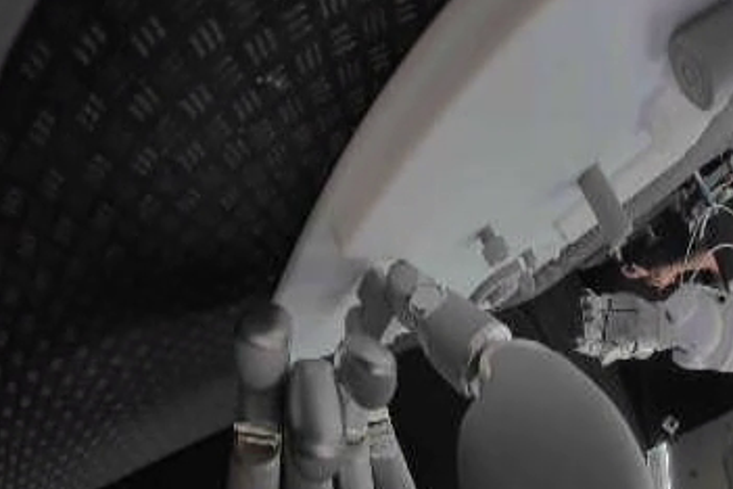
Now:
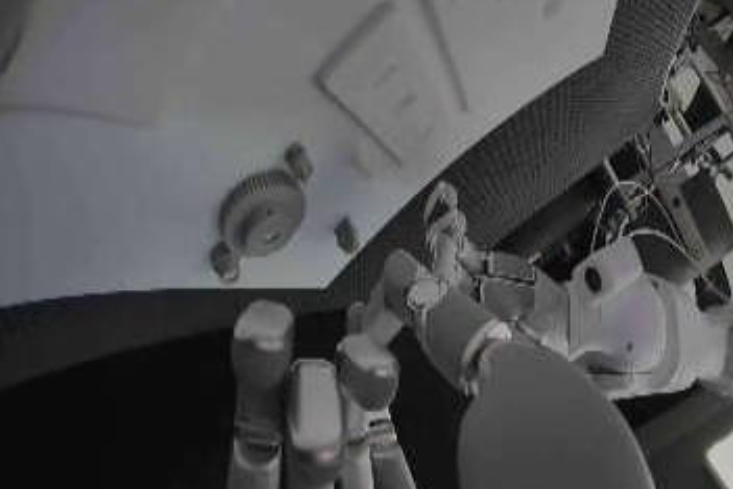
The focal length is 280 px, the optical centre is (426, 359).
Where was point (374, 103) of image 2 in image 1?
[573, 224]
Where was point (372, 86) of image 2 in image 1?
[576, 219]
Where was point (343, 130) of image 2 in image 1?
[550, 235]
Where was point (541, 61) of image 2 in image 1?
[656, 168]
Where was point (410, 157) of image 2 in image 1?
[573, 235]
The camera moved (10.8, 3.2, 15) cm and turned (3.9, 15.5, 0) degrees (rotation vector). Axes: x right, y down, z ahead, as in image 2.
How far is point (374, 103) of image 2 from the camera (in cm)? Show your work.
In image 1: (573, 224)
Lens distortion: too large to triangulate
Depth ~ 14.2 cm
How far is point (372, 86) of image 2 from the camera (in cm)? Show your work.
In image 1: (576, 219)
Lens distortion: too large to triangulate
Depth ~ 13.1 cm
